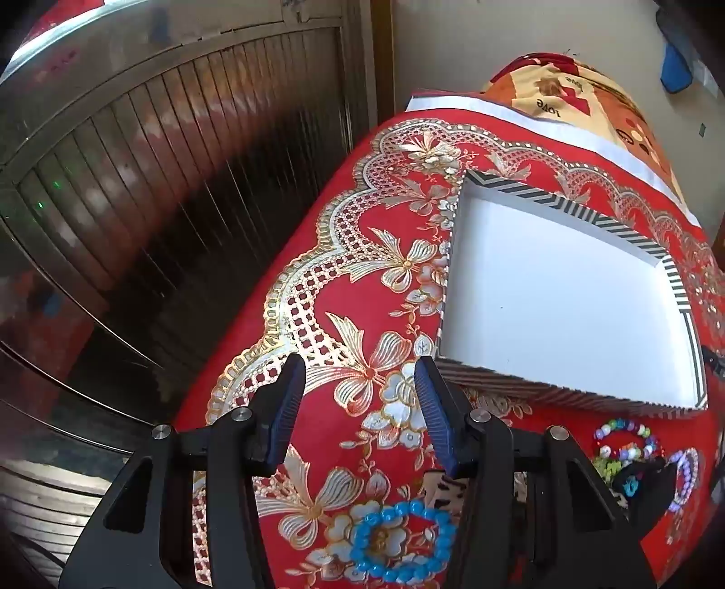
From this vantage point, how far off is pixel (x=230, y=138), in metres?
0.288 metres.
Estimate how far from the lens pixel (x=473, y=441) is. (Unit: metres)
0.068 metres.
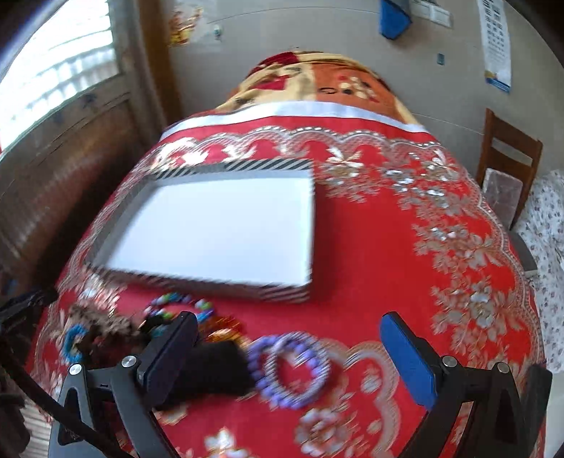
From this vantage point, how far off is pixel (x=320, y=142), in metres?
0.429 metres.
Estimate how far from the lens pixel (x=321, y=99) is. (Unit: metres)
0.473 metres.
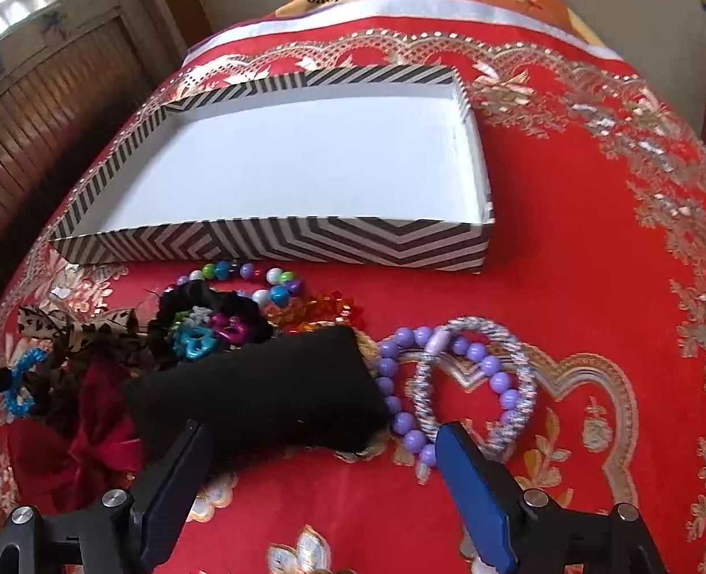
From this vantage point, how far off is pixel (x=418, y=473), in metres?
0.129 metres.
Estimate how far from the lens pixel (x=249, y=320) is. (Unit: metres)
0.160 metres.
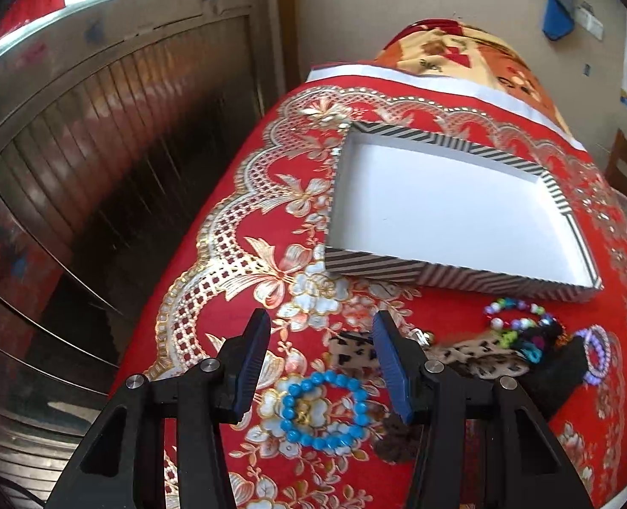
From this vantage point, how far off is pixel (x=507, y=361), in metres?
0.128 metres.
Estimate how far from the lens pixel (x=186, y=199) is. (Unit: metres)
0.430 metres.
